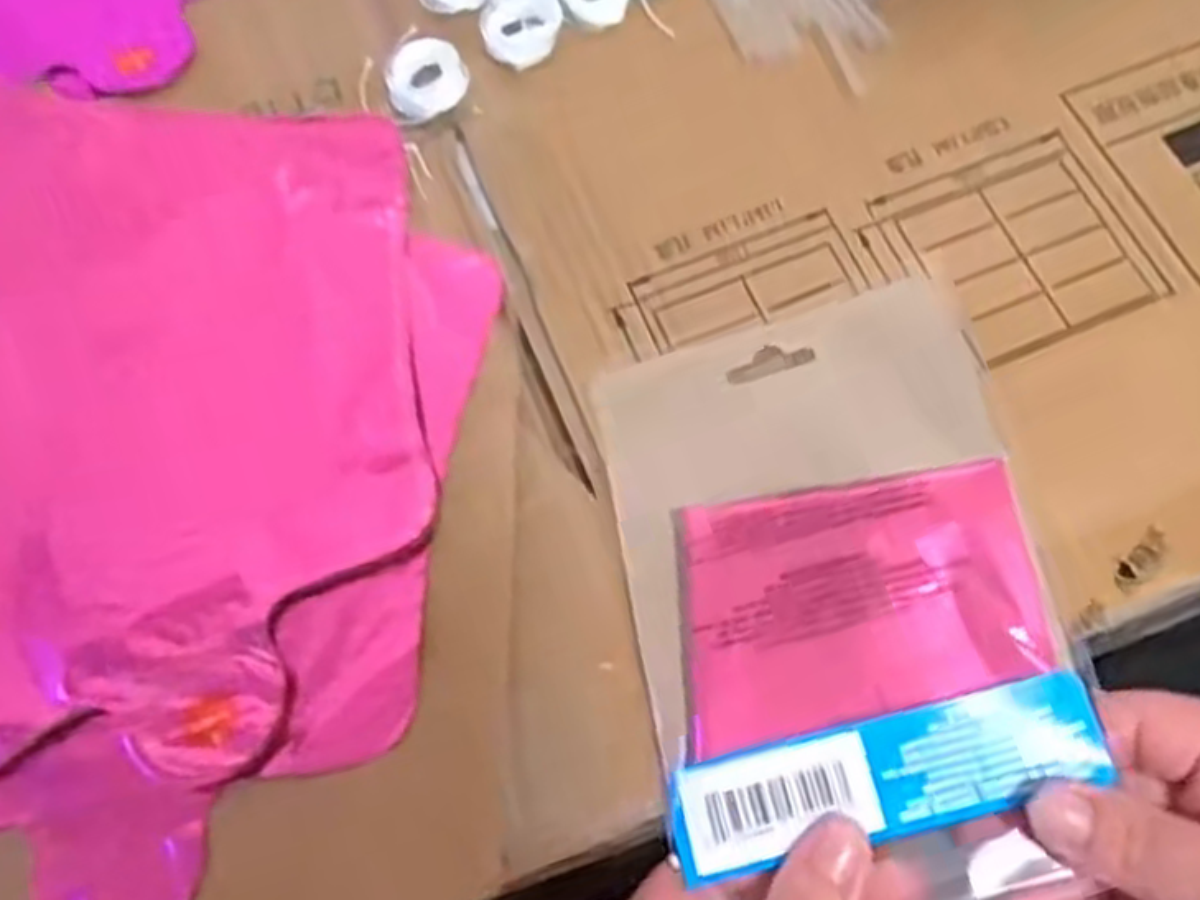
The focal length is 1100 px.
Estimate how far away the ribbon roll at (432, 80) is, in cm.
39.8
